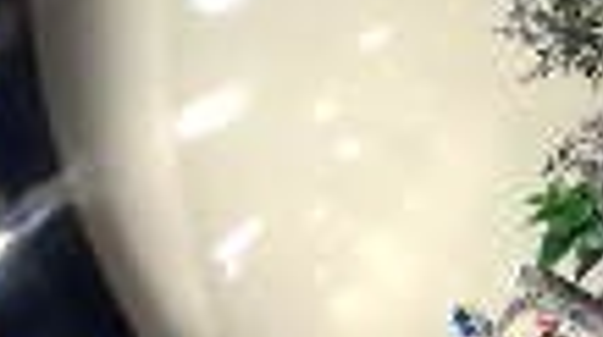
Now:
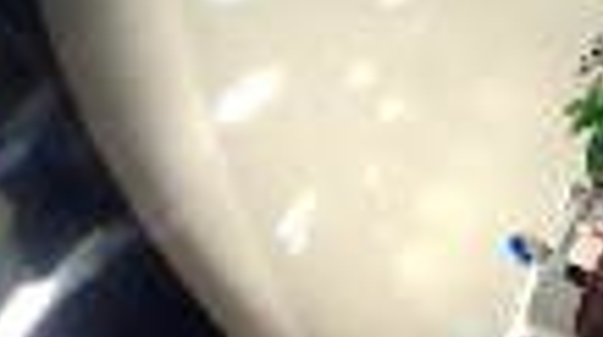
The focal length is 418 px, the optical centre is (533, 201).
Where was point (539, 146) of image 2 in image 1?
[494, 227]
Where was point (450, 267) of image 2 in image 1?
[387, 325]
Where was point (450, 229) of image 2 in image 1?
[392, 287]
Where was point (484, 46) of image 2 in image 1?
[455, 120]
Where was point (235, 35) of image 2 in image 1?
[213, 58]
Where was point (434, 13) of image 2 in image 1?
[412, 80]
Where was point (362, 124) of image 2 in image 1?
[323, 171]
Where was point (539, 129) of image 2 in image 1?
[496, 211]
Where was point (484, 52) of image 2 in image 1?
[454, 125]
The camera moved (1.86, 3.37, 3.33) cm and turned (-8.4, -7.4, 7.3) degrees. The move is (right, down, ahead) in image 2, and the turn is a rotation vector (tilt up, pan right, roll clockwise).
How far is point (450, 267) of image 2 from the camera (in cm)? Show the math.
In image 1: (387, 325)
Lens distortion: too large to triangulate
Estimated depth ≈ 141.5 cm
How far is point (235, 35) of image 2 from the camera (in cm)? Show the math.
In image 1: (213, 58)
Lens distortion: too large to triangulate
Estimated depth ≈ 101.8 cm
